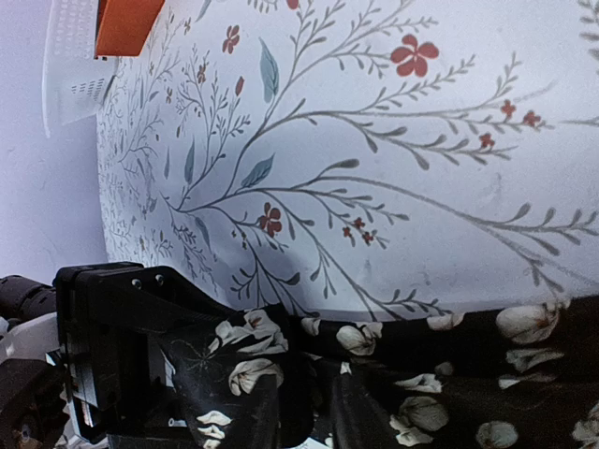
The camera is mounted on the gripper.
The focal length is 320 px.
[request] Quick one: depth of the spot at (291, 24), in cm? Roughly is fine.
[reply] Looks like 11 cm.
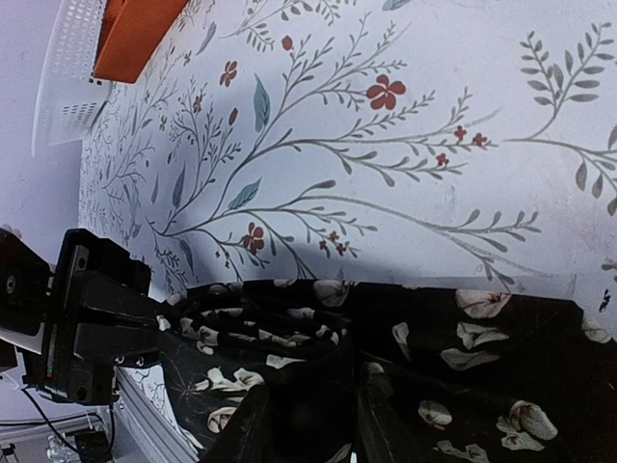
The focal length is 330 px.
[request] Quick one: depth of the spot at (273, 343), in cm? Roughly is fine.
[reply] Looks like 9 cm.
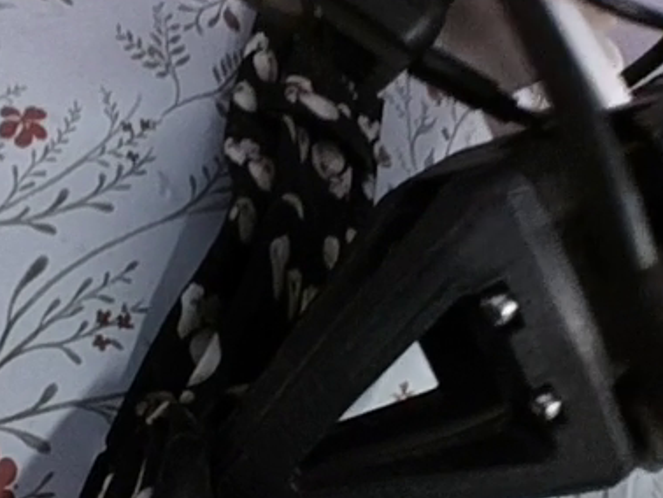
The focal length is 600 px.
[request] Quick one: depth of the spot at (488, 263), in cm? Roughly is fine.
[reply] Looks like 10 cm.
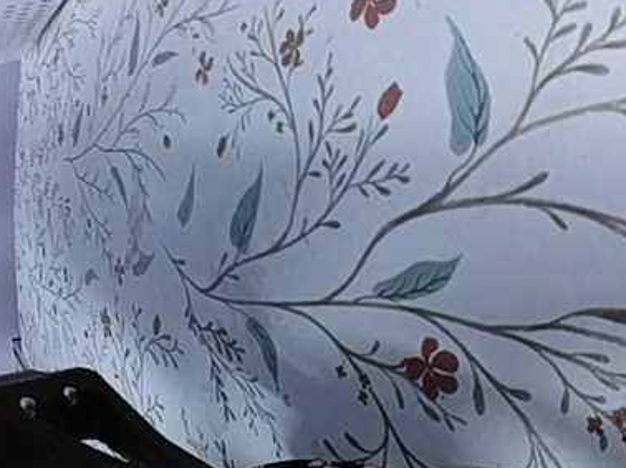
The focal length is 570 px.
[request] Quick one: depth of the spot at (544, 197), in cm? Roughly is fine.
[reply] Looks like 11 cm.
